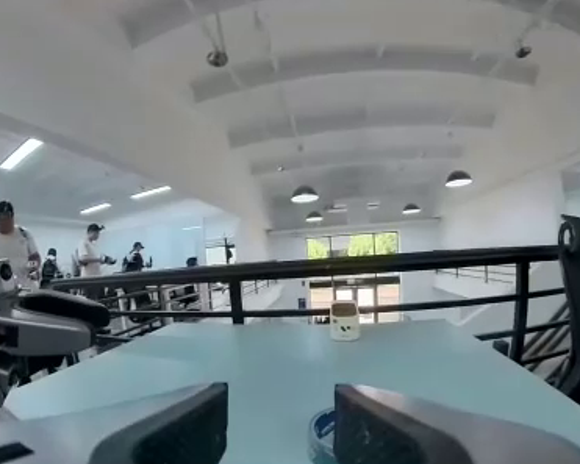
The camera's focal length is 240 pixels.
- pixel (268,164) observed depth: 6.29m.
- range offset pixel (485,292) behind pixel (275,71): 1.56m.
- farther from viewpoint pixel (394,199) vs pixel (138,302): Pixel (394,199).
- range to pixel (138,117): 2.66m.
